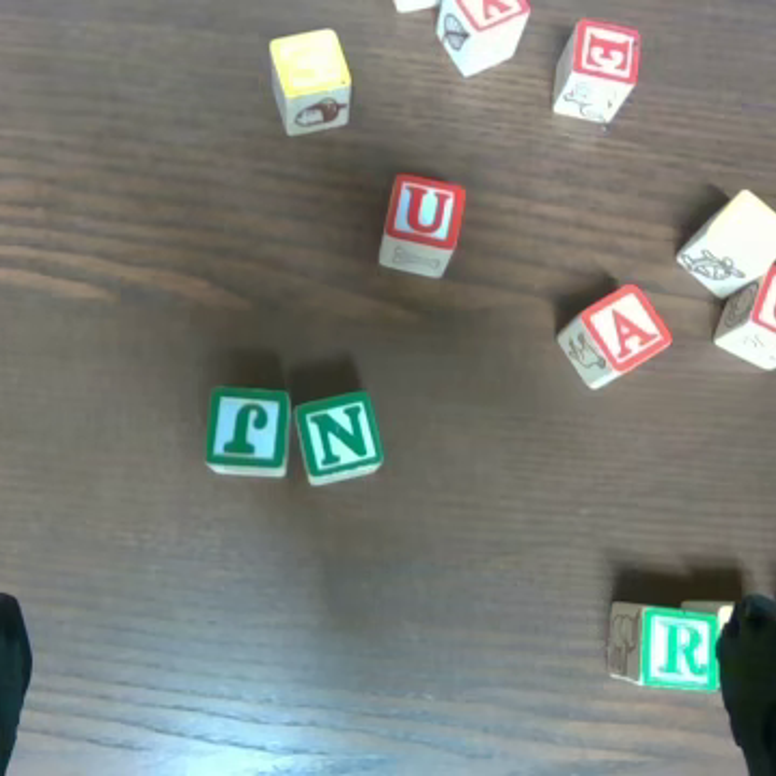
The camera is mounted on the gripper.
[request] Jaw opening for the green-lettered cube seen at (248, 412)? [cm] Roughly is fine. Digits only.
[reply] 3
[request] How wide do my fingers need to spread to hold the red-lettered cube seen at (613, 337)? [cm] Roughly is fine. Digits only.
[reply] 4
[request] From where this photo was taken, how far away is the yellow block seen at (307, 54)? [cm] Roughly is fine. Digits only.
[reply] 30
